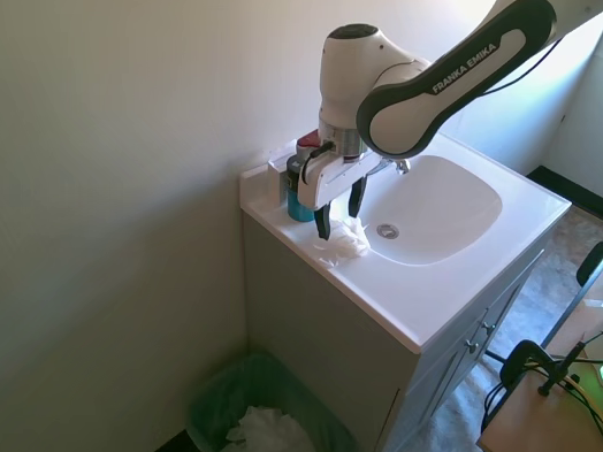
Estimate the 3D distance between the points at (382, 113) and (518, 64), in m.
0.16
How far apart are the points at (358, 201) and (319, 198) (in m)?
0.15
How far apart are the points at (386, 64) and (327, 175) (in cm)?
18.2
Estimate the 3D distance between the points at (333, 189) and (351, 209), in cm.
13.9
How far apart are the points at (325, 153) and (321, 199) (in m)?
0.07
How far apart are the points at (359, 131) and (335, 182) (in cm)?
14.7
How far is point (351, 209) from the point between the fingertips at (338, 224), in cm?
4.2
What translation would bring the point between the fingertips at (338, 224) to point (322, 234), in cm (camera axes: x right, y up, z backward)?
-2.8, -1.8, 3.7
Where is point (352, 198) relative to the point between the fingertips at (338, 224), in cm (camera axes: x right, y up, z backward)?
2.6, 5.0, -0.1
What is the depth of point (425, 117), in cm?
55.1
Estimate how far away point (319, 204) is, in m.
0.72
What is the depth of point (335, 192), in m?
0.74
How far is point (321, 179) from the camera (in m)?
0.69
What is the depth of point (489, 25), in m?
0.49
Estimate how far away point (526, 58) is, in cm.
50.6
